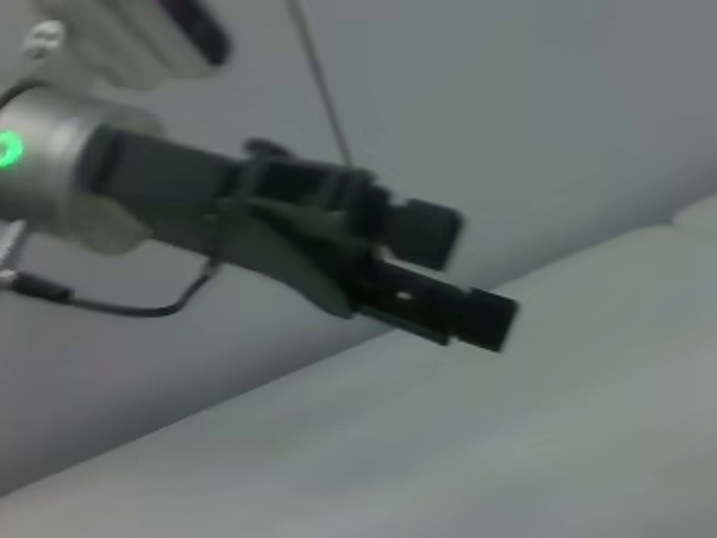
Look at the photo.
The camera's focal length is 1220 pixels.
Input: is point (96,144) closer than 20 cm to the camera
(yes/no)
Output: no
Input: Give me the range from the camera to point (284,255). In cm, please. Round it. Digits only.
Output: 40
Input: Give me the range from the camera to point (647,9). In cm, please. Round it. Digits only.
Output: 88
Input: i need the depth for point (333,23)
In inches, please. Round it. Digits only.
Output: 32
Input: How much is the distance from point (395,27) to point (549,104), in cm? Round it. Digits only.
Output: 13
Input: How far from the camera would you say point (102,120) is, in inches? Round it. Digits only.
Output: 17
